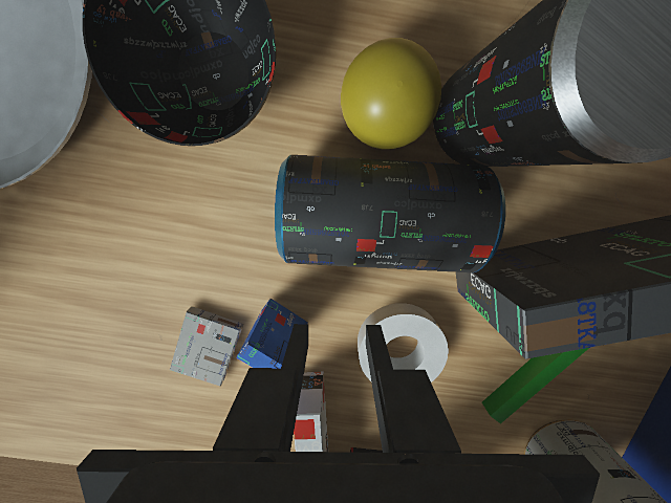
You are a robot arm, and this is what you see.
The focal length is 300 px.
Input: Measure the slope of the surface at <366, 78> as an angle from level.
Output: 36 deg
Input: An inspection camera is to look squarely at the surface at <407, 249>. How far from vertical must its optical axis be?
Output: 26 deg
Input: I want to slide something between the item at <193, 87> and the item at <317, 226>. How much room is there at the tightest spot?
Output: 0.026 metres
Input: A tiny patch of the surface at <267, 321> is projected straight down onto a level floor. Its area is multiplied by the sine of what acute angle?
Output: 0 deg
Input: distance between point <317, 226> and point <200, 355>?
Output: 0.160 metres
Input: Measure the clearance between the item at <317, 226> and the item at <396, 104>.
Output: 0.006 metres
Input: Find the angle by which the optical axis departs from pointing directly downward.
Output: 15 deg
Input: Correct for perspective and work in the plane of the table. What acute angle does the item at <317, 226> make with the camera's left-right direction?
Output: 3 deg
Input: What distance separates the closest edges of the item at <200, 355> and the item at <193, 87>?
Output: 0.126 metres
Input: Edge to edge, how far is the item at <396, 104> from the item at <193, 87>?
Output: 0.037 metres
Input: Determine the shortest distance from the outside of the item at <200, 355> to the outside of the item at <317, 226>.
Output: 0.079 metres
